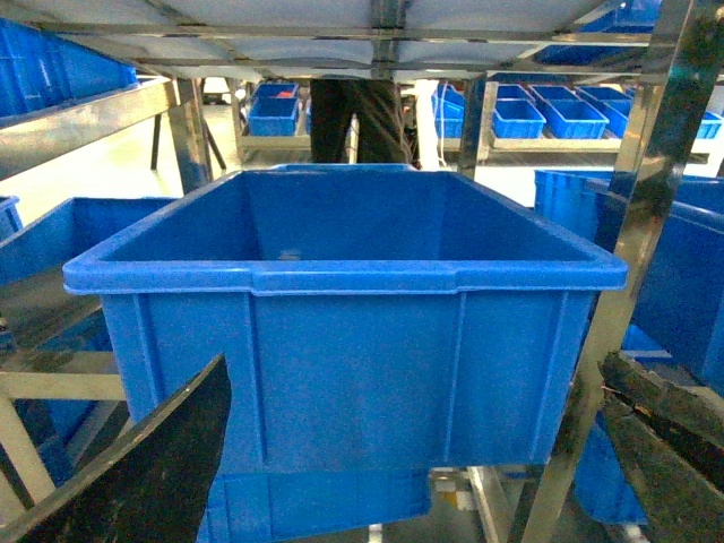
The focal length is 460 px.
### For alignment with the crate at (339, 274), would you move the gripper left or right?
left

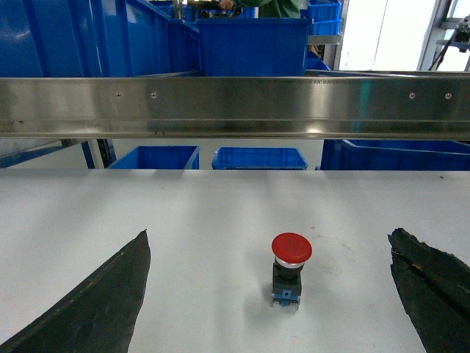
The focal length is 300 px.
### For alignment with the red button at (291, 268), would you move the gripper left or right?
right

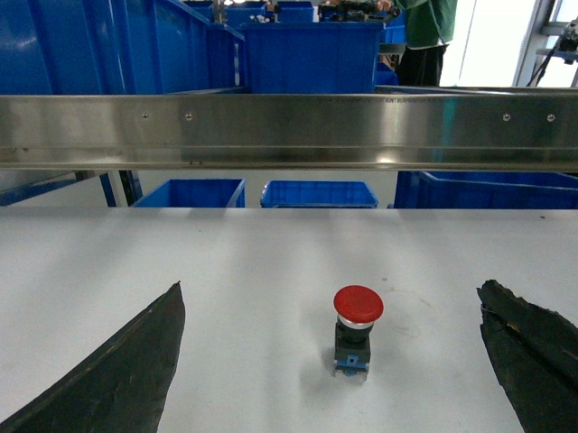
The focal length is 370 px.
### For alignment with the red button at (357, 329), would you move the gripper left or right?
right

